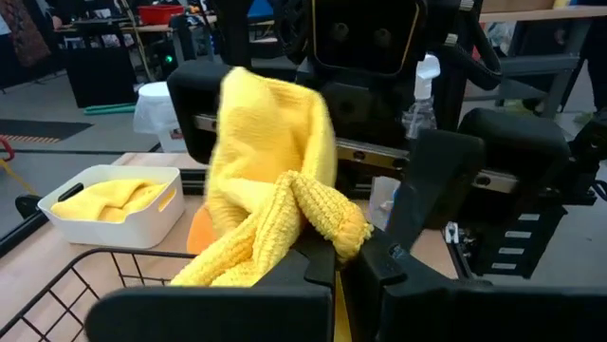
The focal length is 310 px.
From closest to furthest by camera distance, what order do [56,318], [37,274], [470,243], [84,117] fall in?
[56,318]
[37,274]
[470,243]
[84,117]

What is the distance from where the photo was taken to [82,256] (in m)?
0.327

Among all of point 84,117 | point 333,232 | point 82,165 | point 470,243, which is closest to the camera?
point 333,232

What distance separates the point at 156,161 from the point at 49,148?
3.234 m

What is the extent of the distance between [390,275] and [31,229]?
0.726 meters

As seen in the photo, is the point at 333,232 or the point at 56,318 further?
the point at 56,318

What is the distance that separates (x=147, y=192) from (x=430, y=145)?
0.561 metres

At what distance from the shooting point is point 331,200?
8.7 cm

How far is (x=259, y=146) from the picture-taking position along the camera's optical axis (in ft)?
0.388

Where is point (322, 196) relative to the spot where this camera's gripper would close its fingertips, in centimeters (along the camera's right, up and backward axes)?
(-0.5, 1.3, 2.2)

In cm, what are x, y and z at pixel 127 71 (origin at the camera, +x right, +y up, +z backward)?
(-237.8, 136.7, -406.4)

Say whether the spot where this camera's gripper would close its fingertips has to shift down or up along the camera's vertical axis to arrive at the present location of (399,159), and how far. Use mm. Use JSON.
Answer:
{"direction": "up", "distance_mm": 27}

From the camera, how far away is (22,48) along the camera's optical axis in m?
4.564

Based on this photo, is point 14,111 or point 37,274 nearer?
point 37,274

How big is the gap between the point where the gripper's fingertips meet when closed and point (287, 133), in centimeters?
4.1

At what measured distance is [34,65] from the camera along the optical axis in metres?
4.726

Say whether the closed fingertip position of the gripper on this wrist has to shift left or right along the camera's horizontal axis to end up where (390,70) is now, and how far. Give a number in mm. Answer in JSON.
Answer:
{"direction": "right", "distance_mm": 30}

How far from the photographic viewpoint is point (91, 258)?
0.497m

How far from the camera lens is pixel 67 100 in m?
4.522

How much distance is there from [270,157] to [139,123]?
264.3 cm

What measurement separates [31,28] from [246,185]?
6498mm

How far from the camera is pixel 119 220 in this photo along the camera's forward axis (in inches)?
21.12

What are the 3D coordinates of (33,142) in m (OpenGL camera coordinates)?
(-2.930, 0.348, -3.271)

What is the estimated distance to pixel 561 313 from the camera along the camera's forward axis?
0.111 feet

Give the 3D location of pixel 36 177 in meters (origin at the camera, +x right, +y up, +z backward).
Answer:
(-2.315, -0.024, -2.612)

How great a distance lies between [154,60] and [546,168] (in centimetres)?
521.3

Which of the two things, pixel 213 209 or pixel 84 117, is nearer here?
pixel 213 209
